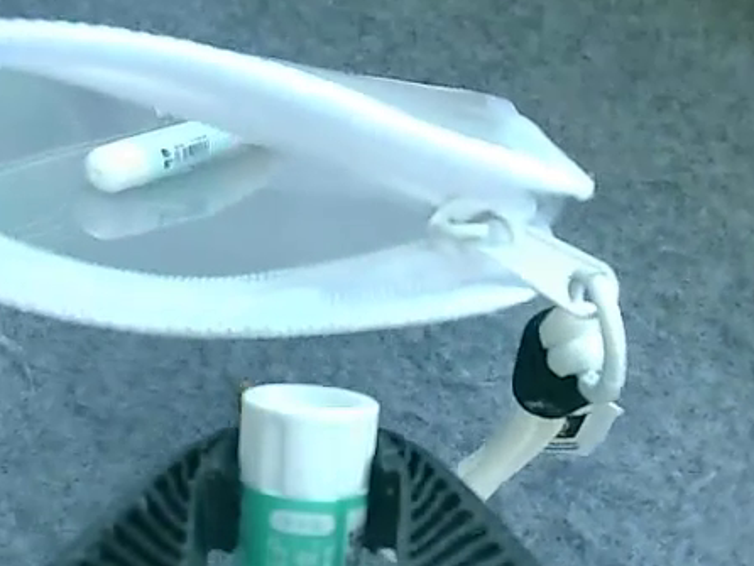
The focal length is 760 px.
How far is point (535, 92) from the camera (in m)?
0.312
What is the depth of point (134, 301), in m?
0.115
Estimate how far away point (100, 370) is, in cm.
27.9
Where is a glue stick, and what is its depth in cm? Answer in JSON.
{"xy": [306, 433], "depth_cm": 10.7}
